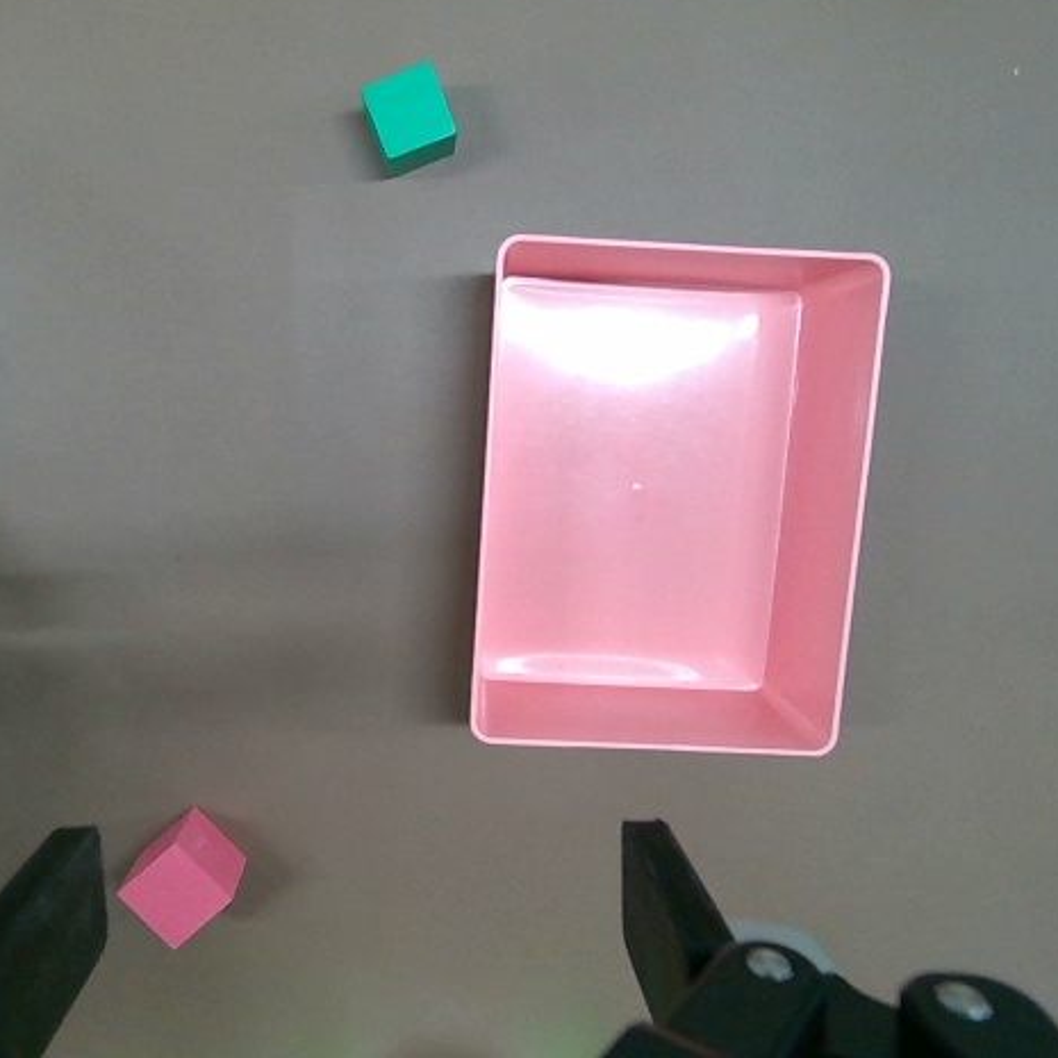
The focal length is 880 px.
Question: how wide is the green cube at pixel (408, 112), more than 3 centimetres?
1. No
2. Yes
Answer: 2

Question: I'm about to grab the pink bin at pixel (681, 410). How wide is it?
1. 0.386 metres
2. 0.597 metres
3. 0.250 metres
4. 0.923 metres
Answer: 3

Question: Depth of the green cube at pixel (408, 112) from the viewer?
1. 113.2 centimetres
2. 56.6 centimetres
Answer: 2

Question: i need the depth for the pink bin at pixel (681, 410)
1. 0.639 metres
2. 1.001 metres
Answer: 1

